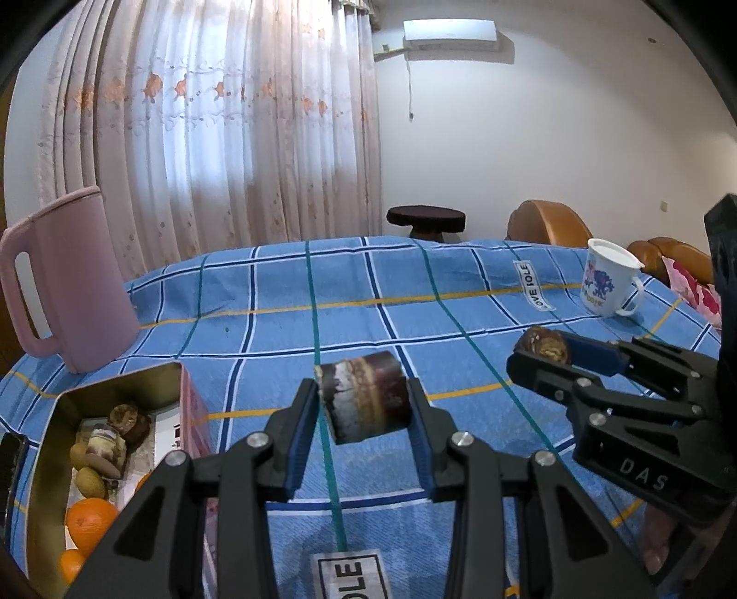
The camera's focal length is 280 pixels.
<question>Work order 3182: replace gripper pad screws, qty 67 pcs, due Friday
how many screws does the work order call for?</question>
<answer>It calls for 67 pcs.</answer>
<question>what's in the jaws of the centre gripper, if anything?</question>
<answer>It's holding a short, chunky piece with dark brown and whitish patches.</answer>
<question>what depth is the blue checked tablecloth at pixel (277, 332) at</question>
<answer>11.8 in</answer>
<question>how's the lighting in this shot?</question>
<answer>Indoor, with soft daylight through the curtains.</answer>
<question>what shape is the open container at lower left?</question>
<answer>It's a rectangular box with straight sides.</answer>
